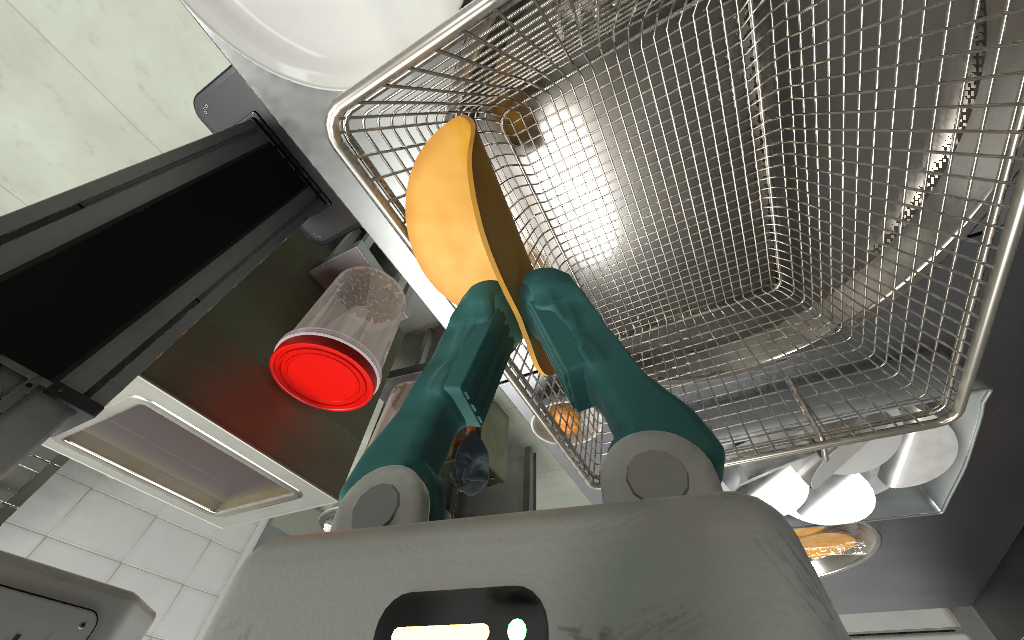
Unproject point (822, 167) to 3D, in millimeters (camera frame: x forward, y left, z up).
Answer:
(278, -226, 111)

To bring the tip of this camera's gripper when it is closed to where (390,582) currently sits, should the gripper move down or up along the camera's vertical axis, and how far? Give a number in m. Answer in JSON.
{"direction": "down", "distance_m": 0.037}

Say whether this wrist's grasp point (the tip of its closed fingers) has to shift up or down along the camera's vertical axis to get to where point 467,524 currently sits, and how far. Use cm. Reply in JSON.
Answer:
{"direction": "down", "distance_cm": 3.2}

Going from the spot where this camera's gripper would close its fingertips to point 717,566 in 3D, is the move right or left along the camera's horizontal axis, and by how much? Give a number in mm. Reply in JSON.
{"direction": "right", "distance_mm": 17}

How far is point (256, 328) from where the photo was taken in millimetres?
886

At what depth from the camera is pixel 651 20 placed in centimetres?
23.1

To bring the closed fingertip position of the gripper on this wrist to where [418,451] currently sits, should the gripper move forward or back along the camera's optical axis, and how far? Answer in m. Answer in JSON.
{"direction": "back", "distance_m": 0.041}

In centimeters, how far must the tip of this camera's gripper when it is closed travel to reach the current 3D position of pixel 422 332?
149.3

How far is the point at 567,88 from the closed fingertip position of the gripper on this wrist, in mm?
202

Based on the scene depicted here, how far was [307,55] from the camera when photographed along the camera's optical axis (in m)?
0.243

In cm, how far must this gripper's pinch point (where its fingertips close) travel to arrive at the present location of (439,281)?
6.4

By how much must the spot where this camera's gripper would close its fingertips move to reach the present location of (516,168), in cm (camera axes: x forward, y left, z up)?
(16.8, 0.0, 10.9)

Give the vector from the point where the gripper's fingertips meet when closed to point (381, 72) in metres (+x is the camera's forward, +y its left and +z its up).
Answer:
(0.014, 0.050, 0.082)

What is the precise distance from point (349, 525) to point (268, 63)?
29.1 cm

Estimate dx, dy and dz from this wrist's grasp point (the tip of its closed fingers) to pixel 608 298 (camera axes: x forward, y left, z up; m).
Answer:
(0.239, -0.088, 0.014)

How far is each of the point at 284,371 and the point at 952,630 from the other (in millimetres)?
2037

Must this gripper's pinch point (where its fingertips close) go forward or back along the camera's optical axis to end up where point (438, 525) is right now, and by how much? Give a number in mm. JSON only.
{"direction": "back", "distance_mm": 72}

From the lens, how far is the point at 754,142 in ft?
0.876

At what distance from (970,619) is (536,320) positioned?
8.088ft

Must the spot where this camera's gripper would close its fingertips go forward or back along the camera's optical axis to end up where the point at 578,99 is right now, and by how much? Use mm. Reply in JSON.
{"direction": "forward", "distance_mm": 134}
